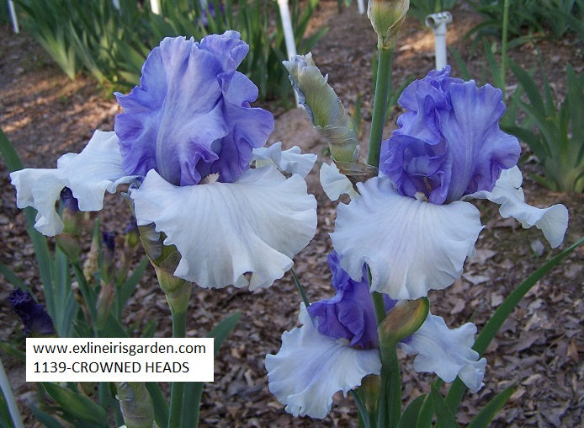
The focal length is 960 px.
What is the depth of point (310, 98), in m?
0.503
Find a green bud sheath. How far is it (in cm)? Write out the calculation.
Pixel: (323, 107)
Edges: (294, 56), (353, 161)
Size in pixels = sqrt((353 - 294)^2 + (161 - 56)^2) = 120 px
Real size: about 6.3 cm
Distance = focal length * real size / size in pixels = 960 * 6.3 / 120 = 50.4 cm
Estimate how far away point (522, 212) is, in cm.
51.1
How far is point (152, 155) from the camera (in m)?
0.520
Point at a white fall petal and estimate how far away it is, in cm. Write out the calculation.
Pixel: (231, 226)
Edges: (137, 219), (314, 231)
Size in pixels = sqrt((314 - 137)^2 + (231 - 219)^2) = 177 px
Real size: about 8.8 cm
Distance = focal length * real size / size in pixels = 960 * 8.8 / 177 = 47.7 cm
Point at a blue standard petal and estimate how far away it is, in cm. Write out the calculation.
Pixel: (192, 112)
Edges: (145, 174), (244, 43)
Size in pixels = sqrt((244 - 145)^2 + (174 - 43)^2) = 164 px
Real size: about 8.7 cm
Distance = focal length * real size / size in pixels = 960 * 8.7 / 164 = 50.9 cm
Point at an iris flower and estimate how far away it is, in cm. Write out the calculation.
Pixel: (193, 168)
Edges: (114, 125), (314, 233)
Size in pixels = sqrt((314 - 114)^2 + (233 - 125)^2) = 227 px
Real size: about 11.9 cm
Distance = focal length * real size / size in pixels = 960 * 11.9 / 227 = 50.3 cm
